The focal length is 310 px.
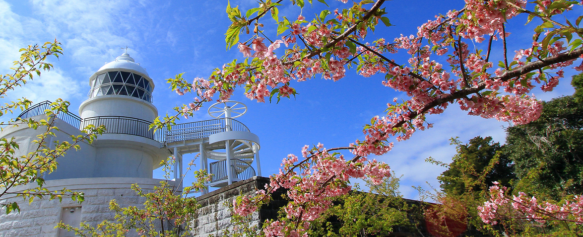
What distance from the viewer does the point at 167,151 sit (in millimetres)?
13507

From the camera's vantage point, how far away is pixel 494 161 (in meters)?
7.09

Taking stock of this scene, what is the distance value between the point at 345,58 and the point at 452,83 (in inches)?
35.4

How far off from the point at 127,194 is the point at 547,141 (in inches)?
659

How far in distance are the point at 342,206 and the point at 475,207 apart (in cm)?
353

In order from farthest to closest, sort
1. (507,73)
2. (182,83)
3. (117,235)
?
(117,235)
(182,83)
(507,73)

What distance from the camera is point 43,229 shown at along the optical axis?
24.5 feet

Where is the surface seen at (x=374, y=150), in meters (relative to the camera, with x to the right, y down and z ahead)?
(0.74, 0.28, 2.84)

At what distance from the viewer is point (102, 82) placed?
13474mm

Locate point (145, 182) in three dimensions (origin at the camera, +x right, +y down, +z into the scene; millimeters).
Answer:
(-3958, 1725, 8409)

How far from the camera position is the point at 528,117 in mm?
3266

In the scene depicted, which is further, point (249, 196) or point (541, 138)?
point (541, 138)

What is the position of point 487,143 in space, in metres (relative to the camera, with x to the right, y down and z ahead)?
(12.66, 1.62, 20.65)

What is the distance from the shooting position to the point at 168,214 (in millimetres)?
4757

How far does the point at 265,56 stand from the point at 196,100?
1.10 m

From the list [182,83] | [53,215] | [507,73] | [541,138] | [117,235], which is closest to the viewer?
[507,73]

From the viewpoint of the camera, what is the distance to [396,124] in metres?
2.77

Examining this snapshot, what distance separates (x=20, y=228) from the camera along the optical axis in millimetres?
7443

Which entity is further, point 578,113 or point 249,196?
point 578,113

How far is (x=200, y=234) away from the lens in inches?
254

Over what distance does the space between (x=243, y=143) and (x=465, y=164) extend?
8792 mm

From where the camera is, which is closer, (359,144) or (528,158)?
(359,144)

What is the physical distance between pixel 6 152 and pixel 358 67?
373 centimetres
